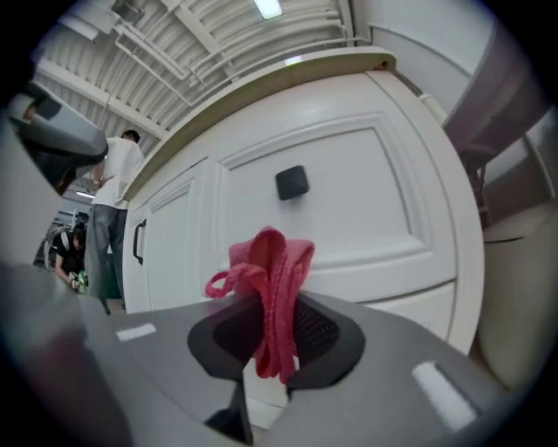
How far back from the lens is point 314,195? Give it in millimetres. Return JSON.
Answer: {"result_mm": 124}
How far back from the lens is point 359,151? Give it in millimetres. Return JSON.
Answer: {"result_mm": 114}
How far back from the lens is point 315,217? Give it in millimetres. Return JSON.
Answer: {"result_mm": 120}
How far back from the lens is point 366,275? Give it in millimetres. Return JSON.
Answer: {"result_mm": 92}
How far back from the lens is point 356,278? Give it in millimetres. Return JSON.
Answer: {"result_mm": 95}
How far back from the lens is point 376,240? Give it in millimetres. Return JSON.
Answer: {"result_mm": 97}
